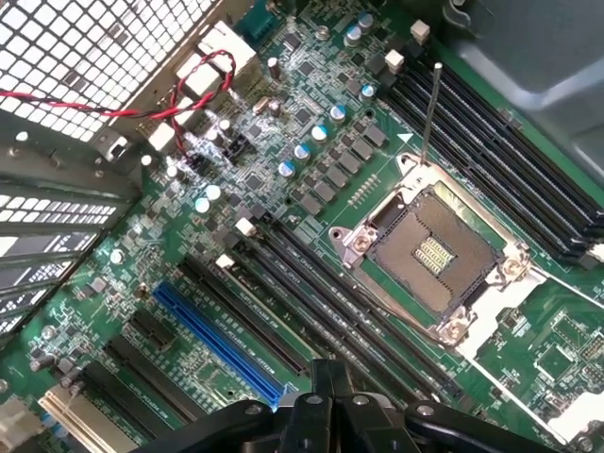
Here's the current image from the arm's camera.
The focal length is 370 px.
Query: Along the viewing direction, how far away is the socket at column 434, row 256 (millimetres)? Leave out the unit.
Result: 207
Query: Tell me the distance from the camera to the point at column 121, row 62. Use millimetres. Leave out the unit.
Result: 151
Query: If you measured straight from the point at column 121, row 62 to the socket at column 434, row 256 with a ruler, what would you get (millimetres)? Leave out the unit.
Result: 179
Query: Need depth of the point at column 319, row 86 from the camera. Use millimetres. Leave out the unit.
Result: 208
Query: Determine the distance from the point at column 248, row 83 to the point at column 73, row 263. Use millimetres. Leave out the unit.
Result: 139
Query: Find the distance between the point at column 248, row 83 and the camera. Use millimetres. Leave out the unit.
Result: 201
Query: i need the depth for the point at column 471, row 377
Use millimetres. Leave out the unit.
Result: 207
